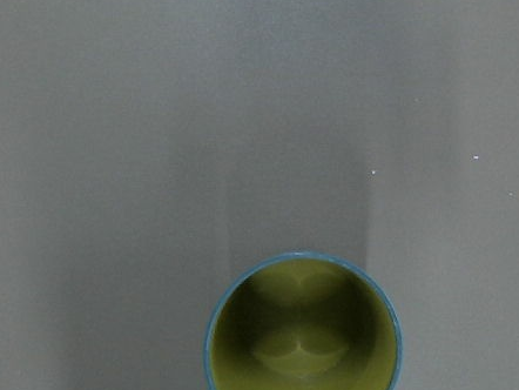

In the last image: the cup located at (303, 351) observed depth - 32.0 centimeters
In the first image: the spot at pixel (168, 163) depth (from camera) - 33.0 centimeters
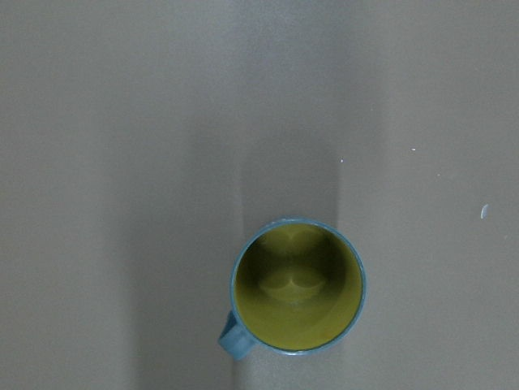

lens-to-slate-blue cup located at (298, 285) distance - 32.8 centimeters
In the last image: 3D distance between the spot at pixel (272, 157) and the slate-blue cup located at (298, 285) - 11.4 centimeters
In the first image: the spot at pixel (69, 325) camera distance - 32.8 centimeters
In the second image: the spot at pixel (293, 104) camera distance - 32.7 centimeters
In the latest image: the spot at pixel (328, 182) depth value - 32.7 centimeters
